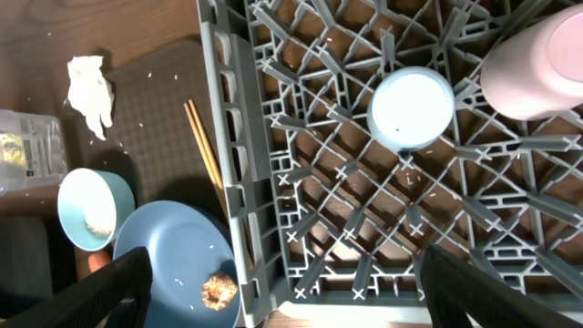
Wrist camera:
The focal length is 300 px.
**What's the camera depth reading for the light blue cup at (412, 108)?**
21.3 centimetres.

